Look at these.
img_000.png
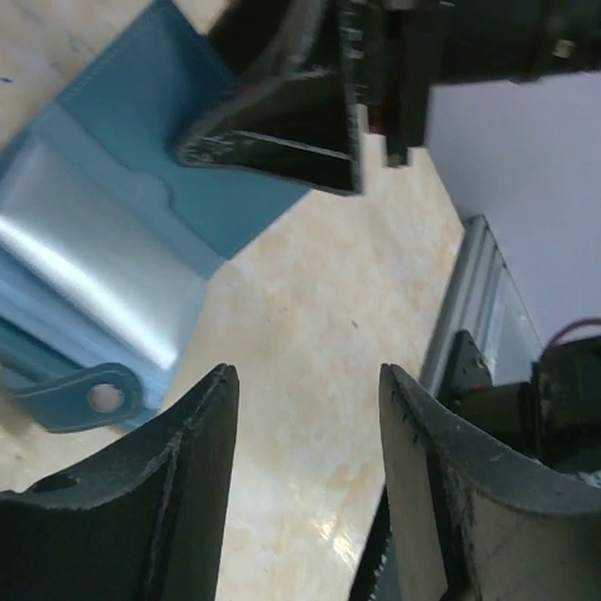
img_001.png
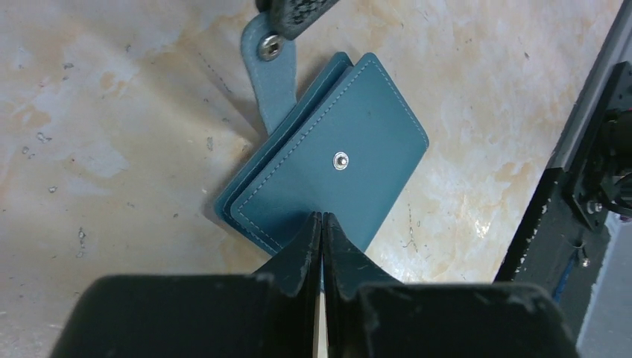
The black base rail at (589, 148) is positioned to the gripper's right.
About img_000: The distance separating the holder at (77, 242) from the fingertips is 11.1 centimeters.
